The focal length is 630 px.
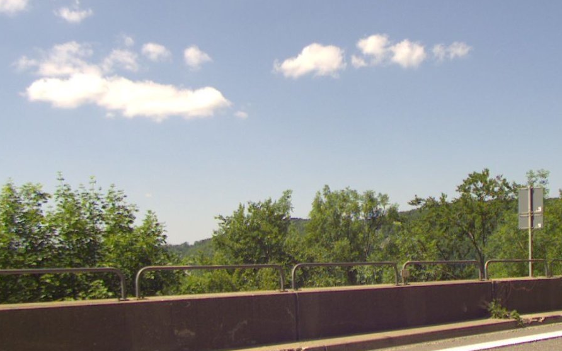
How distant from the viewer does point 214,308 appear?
27.3ft

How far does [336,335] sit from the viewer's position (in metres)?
9.42

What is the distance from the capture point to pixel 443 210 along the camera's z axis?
29555 millimetres

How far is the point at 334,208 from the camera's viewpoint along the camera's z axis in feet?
91.7

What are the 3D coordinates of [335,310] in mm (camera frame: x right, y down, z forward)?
(855, 2035, 9592)

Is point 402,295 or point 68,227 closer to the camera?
point 402,295

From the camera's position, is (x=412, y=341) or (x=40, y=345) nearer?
(x=40, y=345)

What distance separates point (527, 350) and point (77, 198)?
33.8 feet

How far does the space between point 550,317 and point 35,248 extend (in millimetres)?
10927

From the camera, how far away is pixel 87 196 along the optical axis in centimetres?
1441

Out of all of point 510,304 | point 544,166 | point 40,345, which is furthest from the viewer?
point 544,166

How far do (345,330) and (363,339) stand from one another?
26.6 inches

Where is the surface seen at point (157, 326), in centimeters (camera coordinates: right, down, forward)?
(-155, 183, 783)

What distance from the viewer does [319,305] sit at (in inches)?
370

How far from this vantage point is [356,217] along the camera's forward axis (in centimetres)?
2965

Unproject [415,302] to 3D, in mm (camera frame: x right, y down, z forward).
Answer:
(2371, 2128, 10722)

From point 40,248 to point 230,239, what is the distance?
9607 millimetres

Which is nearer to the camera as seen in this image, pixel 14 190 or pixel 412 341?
pixel 412 341

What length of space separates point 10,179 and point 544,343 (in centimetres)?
1074

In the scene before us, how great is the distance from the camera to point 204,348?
814 centimetres

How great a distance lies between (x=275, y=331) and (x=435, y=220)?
22.2 metres

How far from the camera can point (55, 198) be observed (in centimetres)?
1465

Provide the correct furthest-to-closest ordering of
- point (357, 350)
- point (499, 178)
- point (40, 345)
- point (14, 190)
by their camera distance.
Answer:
point (499, 178) > point (14, 190) > point (357, 350) > point (40, 345)
